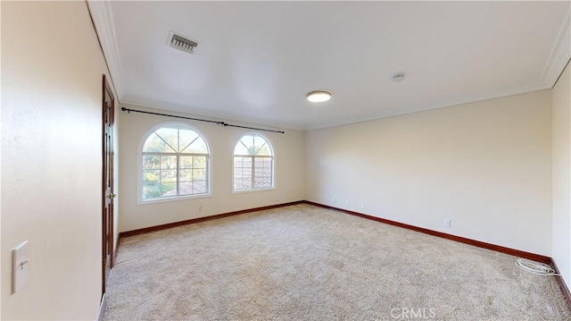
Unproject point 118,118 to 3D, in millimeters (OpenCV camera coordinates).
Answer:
(-2688, -674, 3475)

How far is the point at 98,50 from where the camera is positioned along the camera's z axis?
1787mm

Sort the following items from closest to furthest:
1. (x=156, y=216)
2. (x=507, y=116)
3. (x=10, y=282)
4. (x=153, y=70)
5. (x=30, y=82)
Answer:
(x=10, y=282) < (x=30, y=82) < (x=153, y=70) < (x=507, y=116) < (x=156, y=216)

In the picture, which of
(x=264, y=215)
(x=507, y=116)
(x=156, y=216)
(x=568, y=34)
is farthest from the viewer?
(x=264, y=215)

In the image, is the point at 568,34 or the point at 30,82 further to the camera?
the point at 568,34

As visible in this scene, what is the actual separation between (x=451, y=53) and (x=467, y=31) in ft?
1.19

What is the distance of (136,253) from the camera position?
300 cm

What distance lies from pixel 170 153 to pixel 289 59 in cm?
315

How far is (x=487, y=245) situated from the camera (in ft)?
10.8

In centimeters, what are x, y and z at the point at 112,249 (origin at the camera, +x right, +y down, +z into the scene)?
(-219, 113, 275)

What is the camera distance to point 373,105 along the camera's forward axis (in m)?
4.02

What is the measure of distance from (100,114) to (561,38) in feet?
13.2

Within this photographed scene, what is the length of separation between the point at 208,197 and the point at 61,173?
382 centimetres

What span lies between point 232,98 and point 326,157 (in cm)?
317

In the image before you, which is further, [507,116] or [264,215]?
[264,215]

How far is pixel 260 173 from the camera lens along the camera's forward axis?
5.73 metres

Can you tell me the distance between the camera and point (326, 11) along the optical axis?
158 cm

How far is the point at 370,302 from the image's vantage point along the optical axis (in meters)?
2.04

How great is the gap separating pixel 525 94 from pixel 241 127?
490cm

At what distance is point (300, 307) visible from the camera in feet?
6.48

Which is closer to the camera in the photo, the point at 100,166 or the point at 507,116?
the point at 100,166

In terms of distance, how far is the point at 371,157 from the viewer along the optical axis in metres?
4.86

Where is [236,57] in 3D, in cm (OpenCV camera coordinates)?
(-50, -106, 224)
